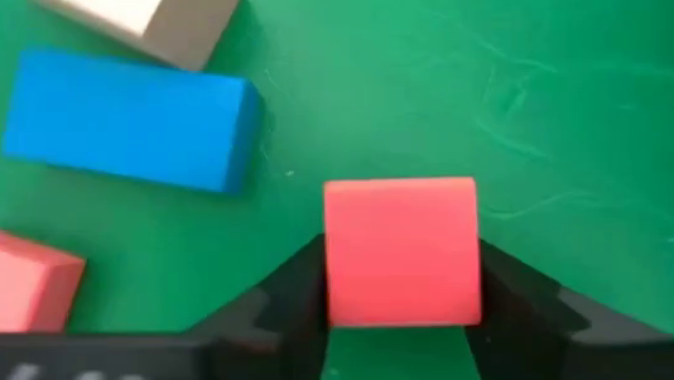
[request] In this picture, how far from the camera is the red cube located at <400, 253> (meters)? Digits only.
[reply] 0.081
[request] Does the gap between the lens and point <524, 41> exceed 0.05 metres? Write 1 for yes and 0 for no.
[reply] 1
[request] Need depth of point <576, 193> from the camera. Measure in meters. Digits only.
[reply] 0.106
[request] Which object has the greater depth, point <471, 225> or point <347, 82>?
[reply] point <347, 82>
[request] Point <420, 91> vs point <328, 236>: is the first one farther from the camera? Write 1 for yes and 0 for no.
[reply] 1
